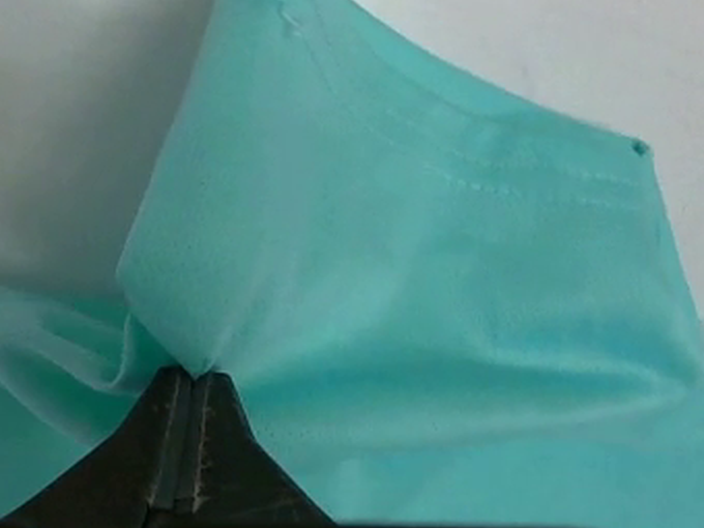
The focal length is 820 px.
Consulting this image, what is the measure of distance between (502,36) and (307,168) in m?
0.056

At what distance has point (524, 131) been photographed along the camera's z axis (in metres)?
0.213

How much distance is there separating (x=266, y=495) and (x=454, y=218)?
137 millimetres

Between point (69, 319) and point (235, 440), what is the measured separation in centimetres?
9.4

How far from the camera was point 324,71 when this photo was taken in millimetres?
185

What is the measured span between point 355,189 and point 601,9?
7.2 cm

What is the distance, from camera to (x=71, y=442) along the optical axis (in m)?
0.194

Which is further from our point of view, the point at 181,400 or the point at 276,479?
the point at 181,400

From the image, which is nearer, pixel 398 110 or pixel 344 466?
pixel 398 110

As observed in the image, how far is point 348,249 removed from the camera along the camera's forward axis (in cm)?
20.3

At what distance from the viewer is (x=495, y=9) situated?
0.647 ft

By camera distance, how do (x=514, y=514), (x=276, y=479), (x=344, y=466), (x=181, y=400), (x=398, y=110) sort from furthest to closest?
(x=514, y=514), (x=344, y=466), (x=398, y=110), (x=181, y=400), (x=276, y=479)

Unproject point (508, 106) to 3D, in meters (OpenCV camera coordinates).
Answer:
(0.037, -0.038, 0.209)

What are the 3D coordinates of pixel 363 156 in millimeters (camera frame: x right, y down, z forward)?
(2, -26, 198)

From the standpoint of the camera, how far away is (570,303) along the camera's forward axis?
0.762 feet

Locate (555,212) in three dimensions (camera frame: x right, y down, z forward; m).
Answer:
(0.052, -0.013, 0.223)

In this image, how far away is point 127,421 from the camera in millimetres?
110

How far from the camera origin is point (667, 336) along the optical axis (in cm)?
24.8

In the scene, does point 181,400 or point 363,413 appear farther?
point 363,413

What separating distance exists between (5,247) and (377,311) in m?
0.094

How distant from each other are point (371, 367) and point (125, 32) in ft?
0.344

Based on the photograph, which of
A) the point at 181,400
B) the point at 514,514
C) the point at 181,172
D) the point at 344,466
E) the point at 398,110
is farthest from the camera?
the point at 514,514

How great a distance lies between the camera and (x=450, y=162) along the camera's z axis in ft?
0.684
